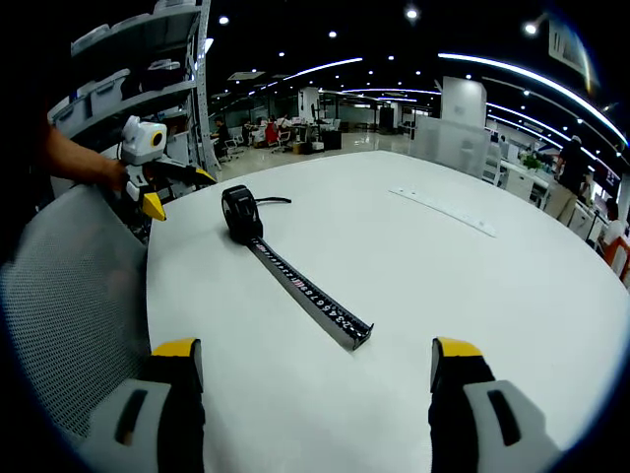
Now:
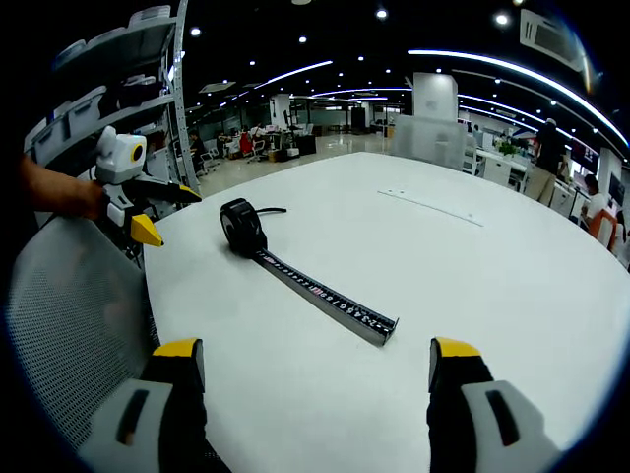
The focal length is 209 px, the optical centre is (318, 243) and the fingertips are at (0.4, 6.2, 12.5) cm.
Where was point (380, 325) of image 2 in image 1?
[353, 328]
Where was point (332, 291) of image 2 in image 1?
[313, 285]
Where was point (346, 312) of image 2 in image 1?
[322, 310]
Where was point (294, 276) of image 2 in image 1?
[281, 266]
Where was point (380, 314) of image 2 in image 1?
[356, 317]
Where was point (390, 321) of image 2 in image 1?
[364, 326]
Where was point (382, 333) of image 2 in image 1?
[353, 337]
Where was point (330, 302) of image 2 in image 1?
[308, 296]
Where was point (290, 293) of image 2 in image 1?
[275, 282]
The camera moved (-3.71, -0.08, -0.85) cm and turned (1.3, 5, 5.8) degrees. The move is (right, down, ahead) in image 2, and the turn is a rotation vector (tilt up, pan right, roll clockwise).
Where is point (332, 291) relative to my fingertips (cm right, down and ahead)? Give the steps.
Same point in image 1: (313, 285)
Lens distortion: small
Corrected for the turn = (313, 285) rotated by (-1.3, -5, -5.8) degrees = (299, 291)
Parallax in x = 299 - 332 = -33 px
Pixels from centre = 299 - 318 = -19 px
Depth = (focal length * move right - pixels from centre * move ahead) / parallax = (209 * (-3.71) - (-19) * (-0.85)) / (-33) = (-775.39 - 16.15) / (-33) = -791.54 / (-33) = 24.0 cm
Right of the camera = (x - centre x) * depth / focal length = (332 - 318) * 24.0 / 209 = 1.6 cm
Down from the camera = (y - centre y) * depth / focal length = (291 - 243) * 24.0 / 209 = 5.5 cm
Offset = (right, down, depth) - fingertips = (1.6, 5.5, 24.0) - (0.4, 6.2, 12.5) = (1.2, -0.7, 11.5) cm
Between the fingers? no
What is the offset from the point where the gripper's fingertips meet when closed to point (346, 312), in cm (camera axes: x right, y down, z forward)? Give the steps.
Same point in image 1: (322, 310)
Lens distortion: small
Corrected for the turn = (322, 310) rotated by (-1.3, -5, -5.8) degrees = (311, 315)
Parallax in x = 311 - 346 = -35 px
Pixels from centre = 311 - 318 = -7 px
Depth = (focal length * move right - pixels from centre * move ahead) / parallax = (209 * (-3.71) - (-7) * (-0.85)) / (-35) = (-775.39 - 5.95) / (-35) = -781.34 / (-35) = 22.3 cm
Right of the camera ≈ 3.2 cm
Down from the camera ≈ 7.7 cm
Offset = (right, down, depth) - fingertips = (3.2, 7.7, 22.3) - (0.4, 6.2, 12.5) = (2.8, 1.5, 9.8) cm
Between the fingers? no
